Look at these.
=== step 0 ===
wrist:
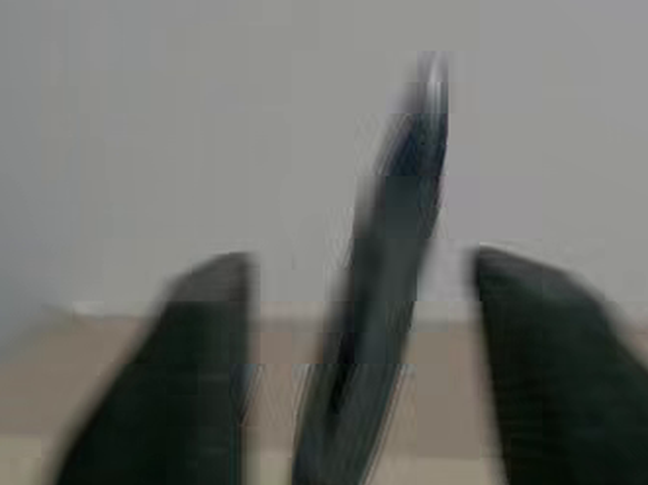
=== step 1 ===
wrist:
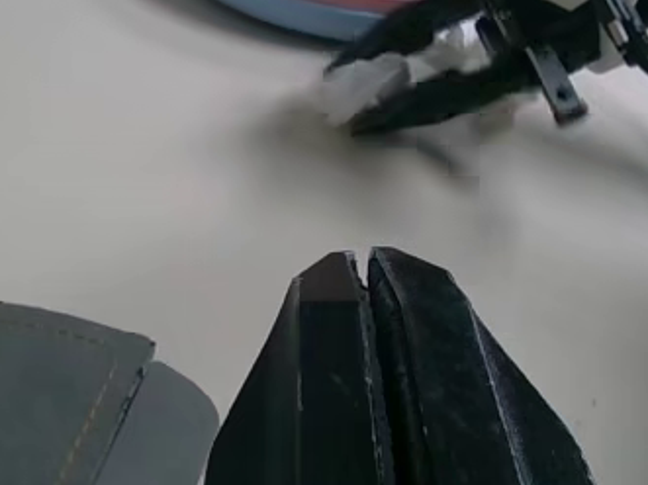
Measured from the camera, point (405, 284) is 0.081 m away.
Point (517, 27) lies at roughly 0.294 m from the camera.
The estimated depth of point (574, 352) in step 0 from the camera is 0.075 m.
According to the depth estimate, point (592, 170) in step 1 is 0.354 m from the camera.
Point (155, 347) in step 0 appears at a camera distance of 0.075 m.
